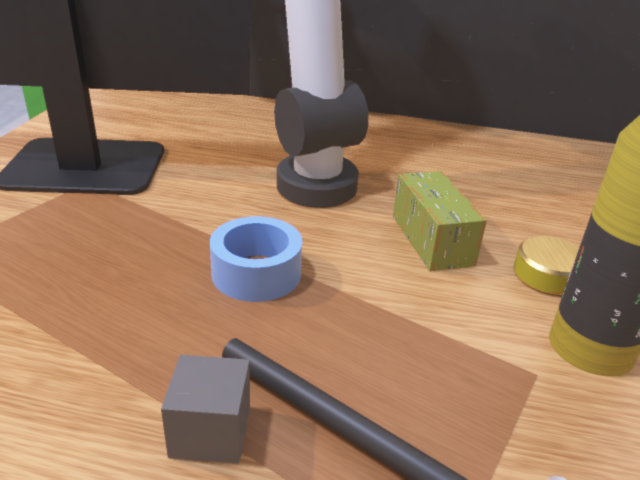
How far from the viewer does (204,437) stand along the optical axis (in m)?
0.479

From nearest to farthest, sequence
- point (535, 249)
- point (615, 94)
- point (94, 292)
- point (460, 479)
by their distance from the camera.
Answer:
point (460, 479) < point (94, 292) < point (535, 249) < point (615, 94)

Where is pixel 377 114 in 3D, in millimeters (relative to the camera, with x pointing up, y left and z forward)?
(247, -113, 1172)

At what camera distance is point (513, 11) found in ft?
3.379

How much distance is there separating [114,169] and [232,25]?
282 mm

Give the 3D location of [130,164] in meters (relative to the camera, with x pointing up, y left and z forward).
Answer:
(0.116, 0.292, 0.916)

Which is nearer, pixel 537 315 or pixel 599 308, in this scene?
pixel 599 308

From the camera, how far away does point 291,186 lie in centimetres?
84.7

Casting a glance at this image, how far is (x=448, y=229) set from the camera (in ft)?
2.324

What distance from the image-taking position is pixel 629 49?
102.1cm

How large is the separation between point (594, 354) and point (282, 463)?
0.327 meters

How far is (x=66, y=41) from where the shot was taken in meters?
0.788

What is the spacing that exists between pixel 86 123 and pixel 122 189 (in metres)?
0.108

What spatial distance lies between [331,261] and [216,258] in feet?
0.506

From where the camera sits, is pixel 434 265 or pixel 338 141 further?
pixel 338 141

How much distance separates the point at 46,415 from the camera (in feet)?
1.727

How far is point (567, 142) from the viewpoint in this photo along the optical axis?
3.623 feet
